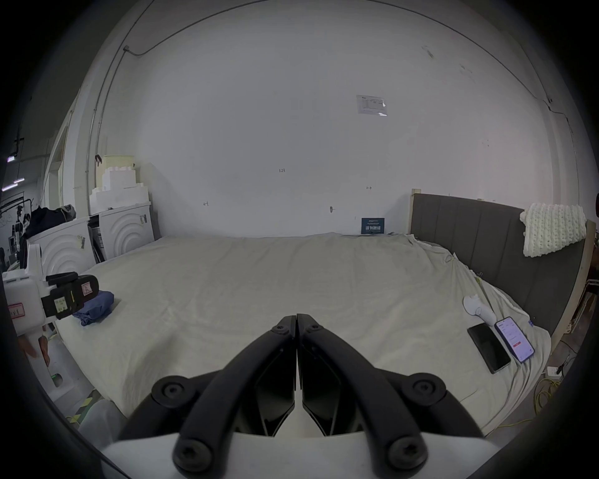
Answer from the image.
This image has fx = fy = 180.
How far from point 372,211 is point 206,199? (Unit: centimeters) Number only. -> 128
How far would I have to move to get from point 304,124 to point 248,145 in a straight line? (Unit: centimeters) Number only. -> 43
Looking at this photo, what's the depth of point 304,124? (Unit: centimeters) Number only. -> 107
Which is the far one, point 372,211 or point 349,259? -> point 372,211
